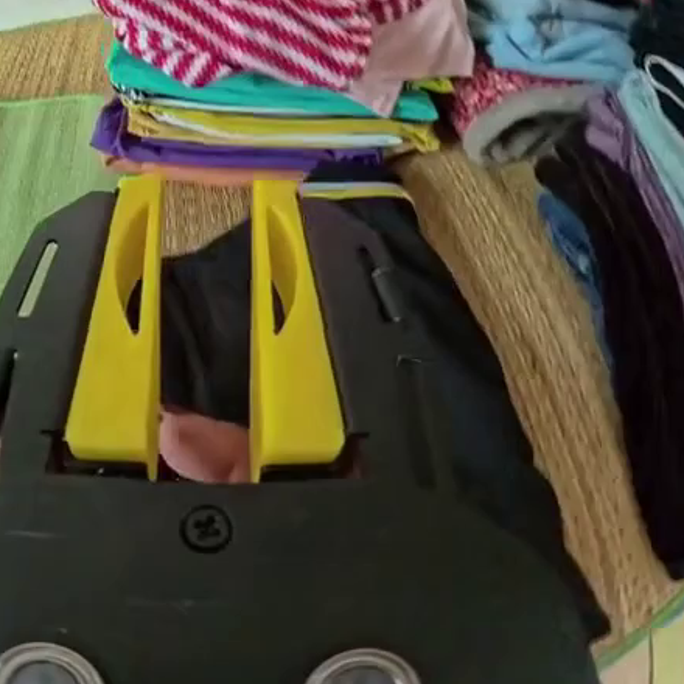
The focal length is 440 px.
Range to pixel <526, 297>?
34.8 cm
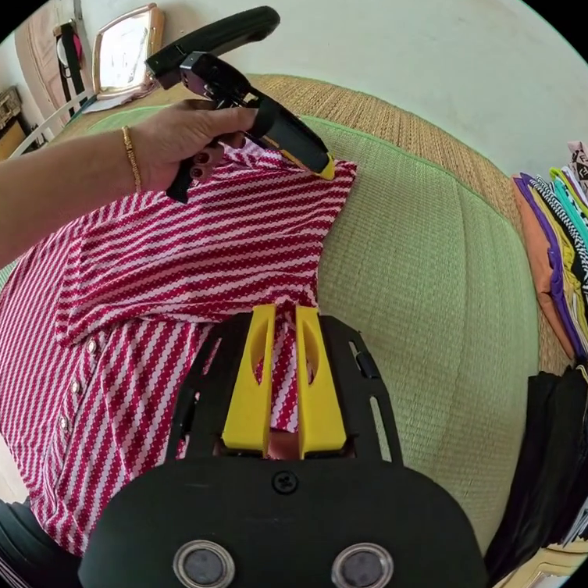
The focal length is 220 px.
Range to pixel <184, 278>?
17.7 cm
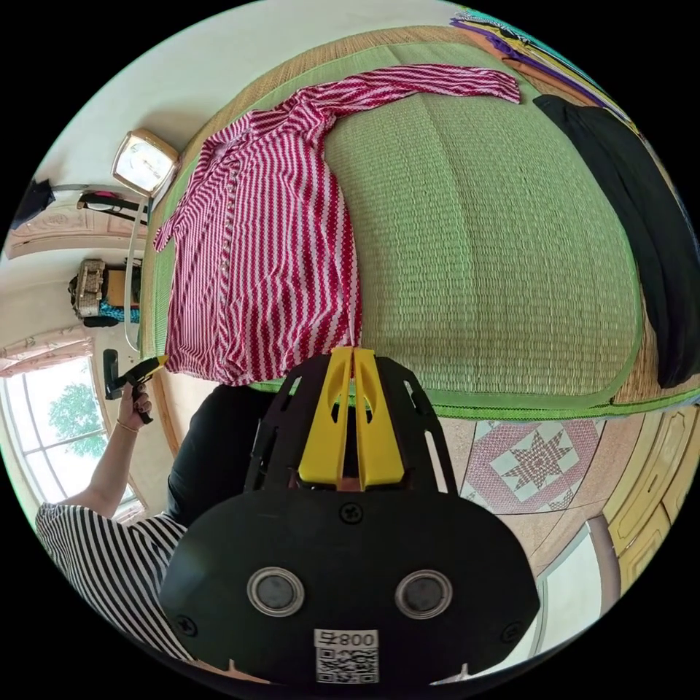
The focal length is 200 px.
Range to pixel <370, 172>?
15.6 cm
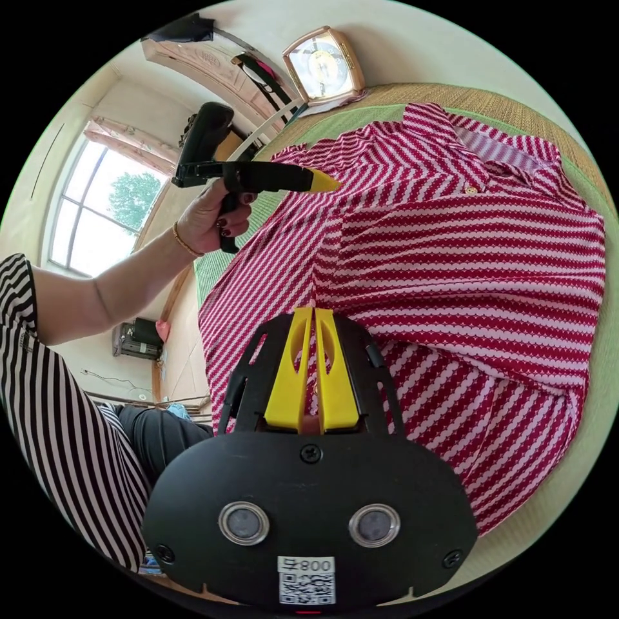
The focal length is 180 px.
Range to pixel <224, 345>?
25.2 cm
